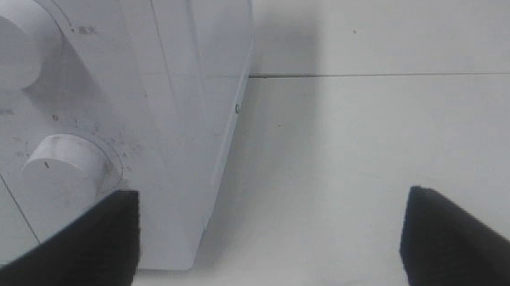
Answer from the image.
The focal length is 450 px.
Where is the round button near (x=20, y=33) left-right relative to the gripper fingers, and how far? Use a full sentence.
The lateral move that lines the hand up with the round button near (x=20, y=33) is 9.2 centimeters to the left.

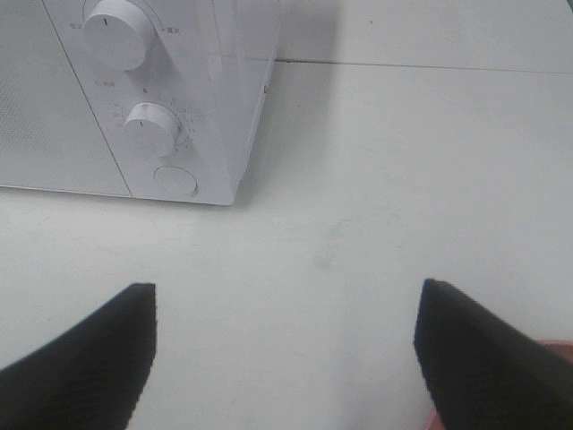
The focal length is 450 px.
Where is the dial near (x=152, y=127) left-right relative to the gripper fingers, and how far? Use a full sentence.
The lateral move that lines the hand up with the dial near (x=152, y=127) is 8.7 centimeters to the left.

